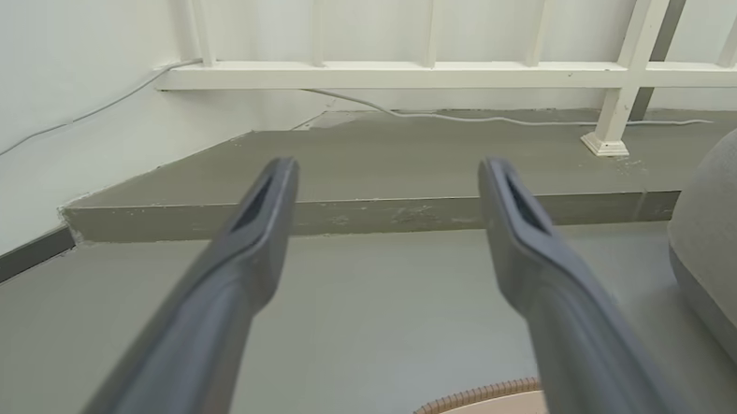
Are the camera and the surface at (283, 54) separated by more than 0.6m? yes
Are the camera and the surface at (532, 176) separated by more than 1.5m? no
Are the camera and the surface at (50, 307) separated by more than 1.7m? no
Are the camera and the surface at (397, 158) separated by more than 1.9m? no
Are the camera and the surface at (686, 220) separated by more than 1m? no
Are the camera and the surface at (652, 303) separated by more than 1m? no
